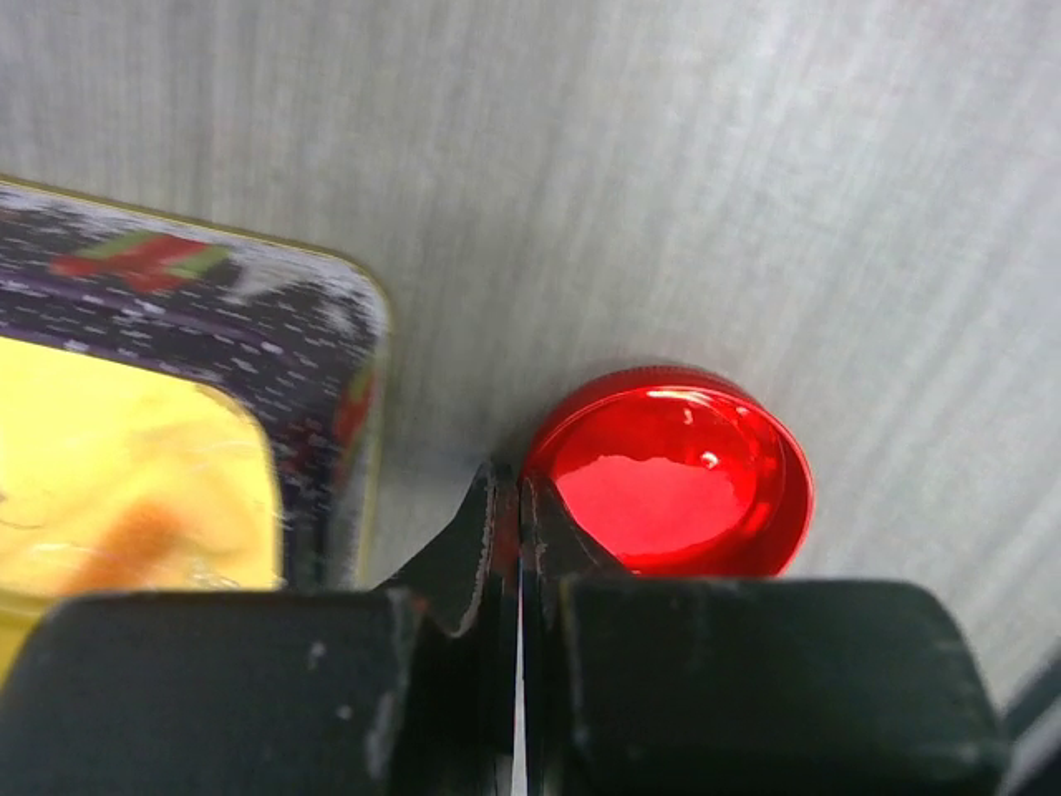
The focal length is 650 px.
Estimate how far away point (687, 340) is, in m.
0.136
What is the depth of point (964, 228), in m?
0.123
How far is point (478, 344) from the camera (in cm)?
13.9
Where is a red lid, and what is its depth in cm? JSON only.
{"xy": [672, 468], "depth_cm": 14.7}
